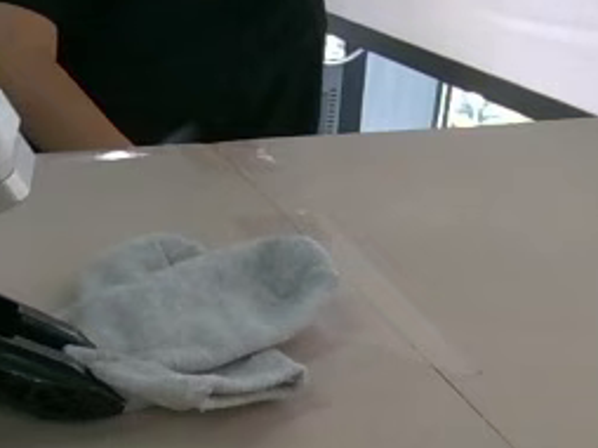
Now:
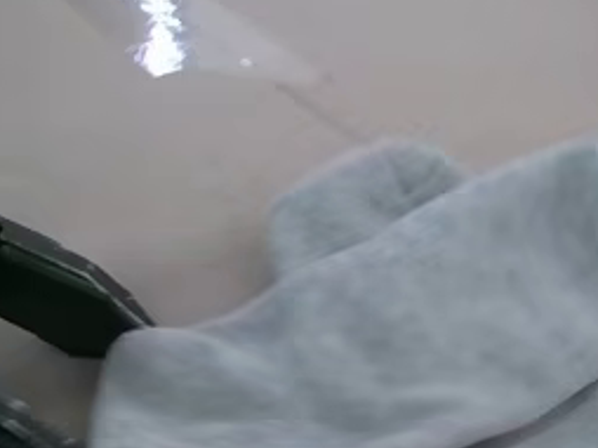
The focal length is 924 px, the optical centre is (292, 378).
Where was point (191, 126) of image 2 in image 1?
[352, 393]
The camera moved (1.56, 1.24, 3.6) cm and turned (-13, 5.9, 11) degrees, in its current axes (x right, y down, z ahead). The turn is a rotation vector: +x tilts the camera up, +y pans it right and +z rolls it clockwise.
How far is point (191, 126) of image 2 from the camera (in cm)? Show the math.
Same point in image 1: (352, 393)
Lens distortion: small
Corrected for the turn = (352, 393) rotated by (13, -5.9, -11) degrees = (239, 179)
Shift in y = 179 - 126 = 53 px
Pixels from centre = 179 - 378 = -199 px
Depth = (focal length × move down - pixels from centre × move ahead) / shift = (924 × 1.24 - (-199) × 3.6) / 53 = (1145.76 - (-716.4)) / 53 = 1862.16 / 53 = 35.1 cm
